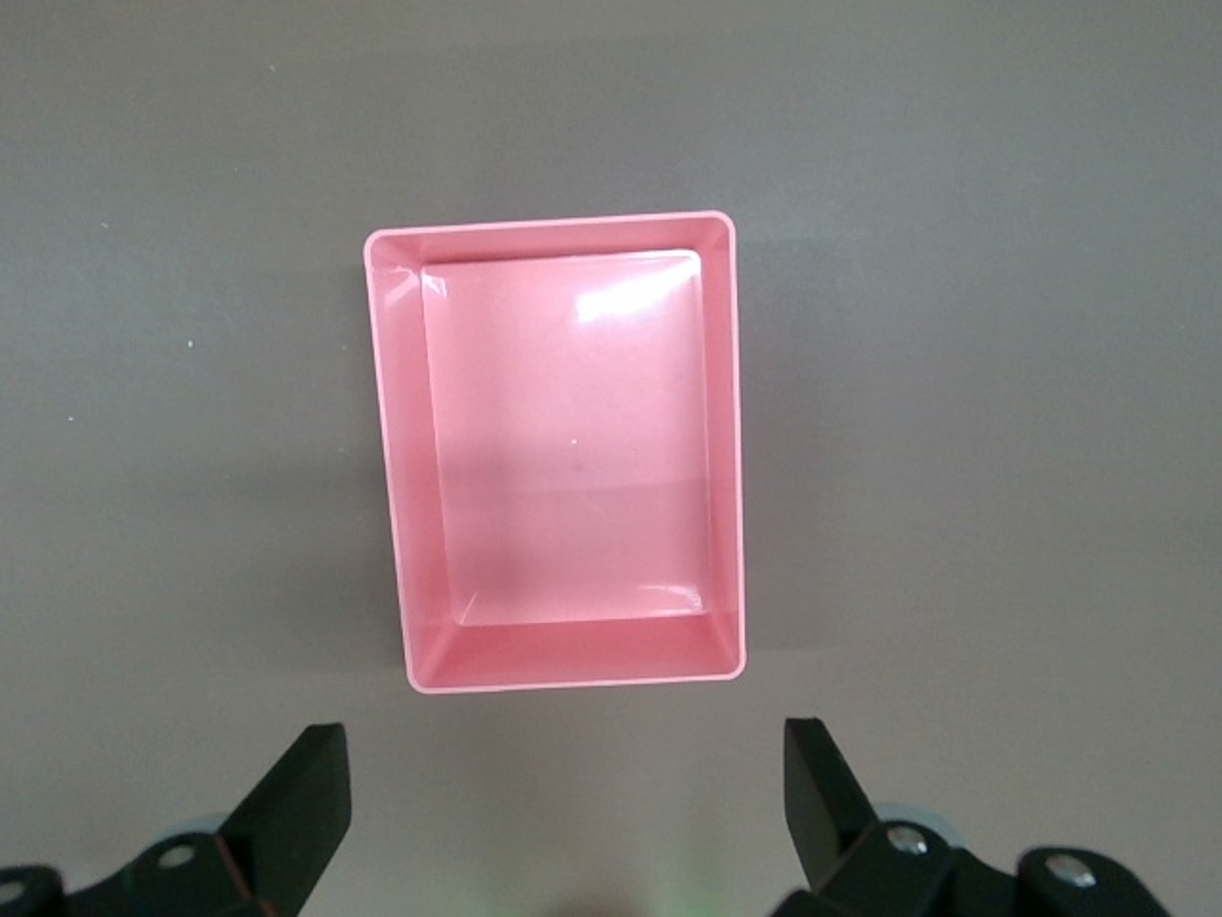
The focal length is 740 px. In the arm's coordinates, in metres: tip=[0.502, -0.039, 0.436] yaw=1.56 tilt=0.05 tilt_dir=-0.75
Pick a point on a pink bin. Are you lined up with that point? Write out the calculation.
Pink bin: at (558, 354)
Going straight down, the gripper lands at: (615, 452)
Error right in the picture ≈ -0.044 m
Error up in the picture ≈ 0.079 m
Picture right, in the arm's axes = (cos(yaw), sin(yaw)) = (cos(1.56), sin(1.56)) = (0.011, 1.000)
Picture up, in the arm's axes = (-sin(yaw), cos(yaw)) = (-1.000, 0.011)
Move = error right · picture right + error up · picture up = -0.044 · (0.011, 1.000) + 0.079 · (-1.000, 0.011) = (-0.079, -0.043) m
New position = tip + move = (0.502, -0.039) + (-0.079, -0.043) = (0.423, -0.082) m
Length of the move = √((-0.079)² + (-0.043)²) = 0.090 m
Lined up (within 0.02 m)? 0.090 ≥ 0.02, so no
